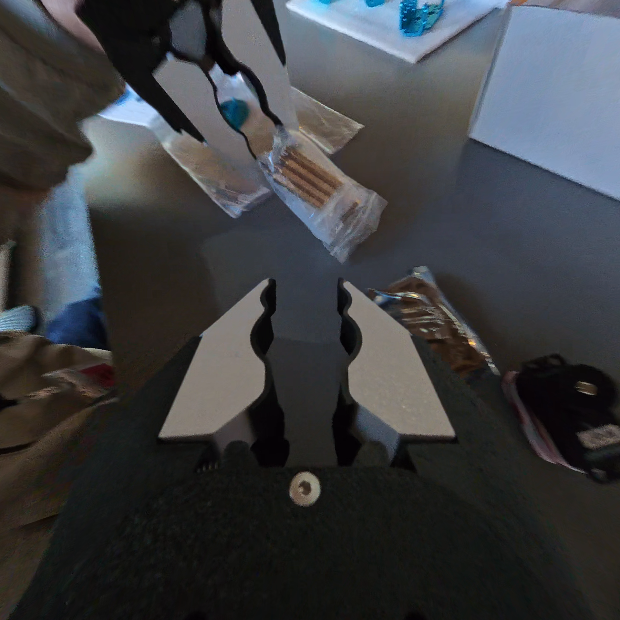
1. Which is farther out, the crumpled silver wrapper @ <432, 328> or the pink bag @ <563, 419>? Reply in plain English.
the crumpled silver wrapper
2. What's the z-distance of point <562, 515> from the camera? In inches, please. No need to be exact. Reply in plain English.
The depth is 5 inches.
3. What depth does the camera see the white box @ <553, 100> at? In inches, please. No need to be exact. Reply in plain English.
Close to 7 inches.
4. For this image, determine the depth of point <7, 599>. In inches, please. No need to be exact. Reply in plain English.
Around 7 inches.
